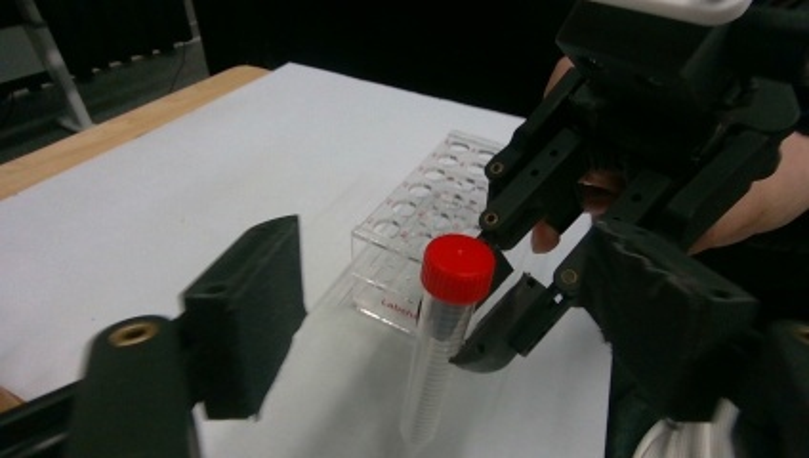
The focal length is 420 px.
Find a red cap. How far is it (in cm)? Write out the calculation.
Position in the image: (458, 258)
Edge pixels: (422, 264), (492, 274)
Size in pixels = sqrt((492 - 422)**2 + (274 - 264)**2) = 71 px
Actual size ~ 2.0 cm
Distance from the camera = focal length * actual size / size in pixels = 420 * 2.0 / 71 = 11.8 cm
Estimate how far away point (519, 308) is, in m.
0.135
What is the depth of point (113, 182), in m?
0.387
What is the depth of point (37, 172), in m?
0.421
